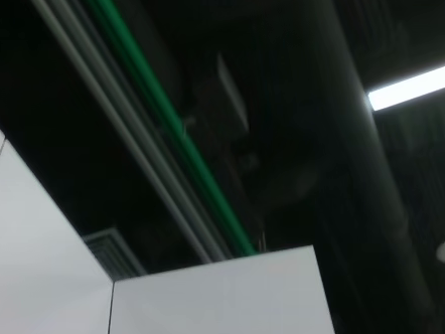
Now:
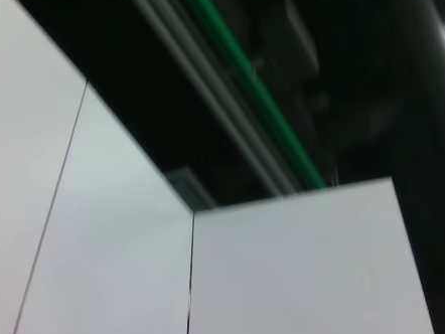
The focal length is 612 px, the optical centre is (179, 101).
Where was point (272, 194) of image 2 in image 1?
[198, 257]
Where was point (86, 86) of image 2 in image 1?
[4, 143]
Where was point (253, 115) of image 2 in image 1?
[182, 173]
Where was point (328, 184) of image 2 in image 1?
[255, 247]
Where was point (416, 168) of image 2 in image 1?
[340, 230]
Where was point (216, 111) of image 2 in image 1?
[146, 168]
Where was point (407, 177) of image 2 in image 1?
[331, 239]
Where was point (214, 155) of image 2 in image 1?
[143, 213]
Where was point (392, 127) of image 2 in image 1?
[317, 189]
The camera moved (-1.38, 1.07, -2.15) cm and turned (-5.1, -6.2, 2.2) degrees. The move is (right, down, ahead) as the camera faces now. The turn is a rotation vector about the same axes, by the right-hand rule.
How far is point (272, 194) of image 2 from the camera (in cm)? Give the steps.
In image 1: (198, 257)
Lens distortion: small
With the camera's turn undone = (198, 257) rotated by (5.1, 6.2, -2.2) degrees = (269, 199)
Parallax in y = 199 − 194 = 5 px, too small to triangulate
Estimated depth ≈ 307.9 cm
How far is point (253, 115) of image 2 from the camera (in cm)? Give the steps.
In image 1: (182, 173)
Lens distortion: small
With the camera's turn undone = (182, 173) rotated by (5.1, 6.2, -2.2) degrees = (250, 117)
Parallax in x = 250 − 253 = -3 px, too small to triangulate
Estimated depth ≈ 287.6 cm
